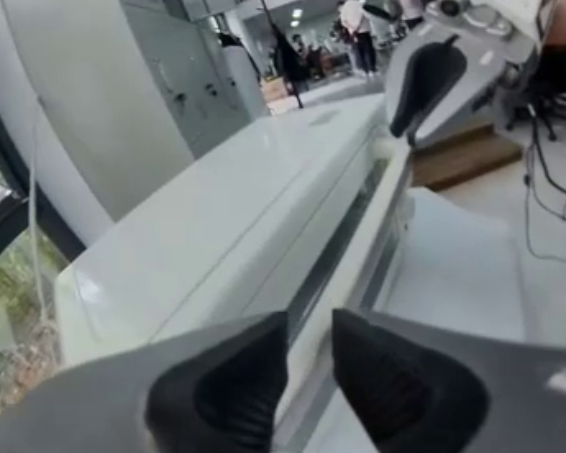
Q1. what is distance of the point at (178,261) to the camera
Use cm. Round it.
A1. 15 centimeters

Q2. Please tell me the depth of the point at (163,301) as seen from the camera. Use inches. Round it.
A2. 5 inches

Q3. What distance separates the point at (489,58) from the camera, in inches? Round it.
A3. 5 inches

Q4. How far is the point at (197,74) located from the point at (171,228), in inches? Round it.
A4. 34 inches

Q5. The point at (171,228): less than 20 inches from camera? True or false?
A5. true

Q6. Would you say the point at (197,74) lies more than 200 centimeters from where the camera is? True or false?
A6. false

